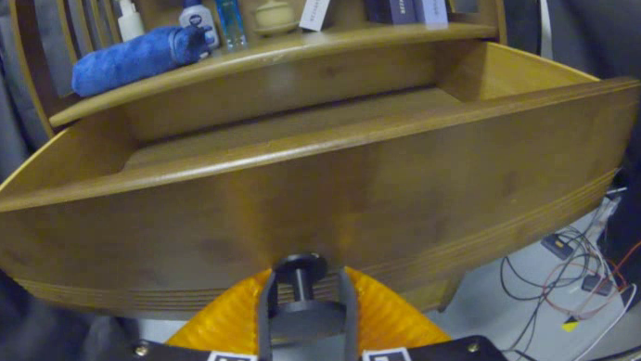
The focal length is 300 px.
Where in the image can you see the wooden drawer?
[302, 193]

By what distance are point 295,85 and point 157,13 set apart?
14.91 inches

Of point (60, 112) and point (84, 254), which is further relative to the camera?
point (60, 112)

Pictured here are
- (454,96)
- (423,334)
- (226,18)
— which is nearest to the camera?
(423,334)

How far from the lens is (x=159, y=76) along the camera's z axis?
0.941 ft

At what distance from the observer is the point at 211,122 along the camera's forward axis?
0.425 meters

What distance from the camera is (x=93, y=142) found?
299 millimetres

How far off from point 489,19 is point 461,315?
2.561ft

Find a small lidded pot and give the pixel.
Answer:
[274, 15]

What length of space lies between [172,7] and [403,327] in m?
0.667

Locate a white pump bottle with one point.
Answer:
(129, 16)

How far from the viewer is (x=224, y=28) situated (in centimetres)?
45.0

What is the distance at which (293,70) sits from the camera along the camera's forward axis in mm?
390

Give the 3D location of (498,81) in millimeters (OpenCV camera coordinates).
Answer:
(199, -121, 278)

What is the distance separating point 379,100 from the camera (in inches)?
16.13

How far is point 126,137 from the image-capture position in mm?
388

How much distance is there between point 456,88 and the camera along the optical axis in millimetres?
373

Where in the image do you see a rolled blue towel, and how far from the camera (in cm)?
[137,58], 27.8 cm

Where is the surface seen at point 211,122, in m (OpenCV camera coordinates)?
(-0.161, -0.098, 0.424)

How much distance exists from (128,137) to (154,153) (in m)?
0.061

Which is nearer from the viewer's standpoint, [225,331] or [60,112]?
[225,331]

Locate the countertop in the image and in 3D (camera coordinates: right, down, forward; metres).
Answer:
[349, 45], at (0.029, -0.148, 0.264)

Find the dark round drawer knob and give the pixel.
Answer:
[302, 269]
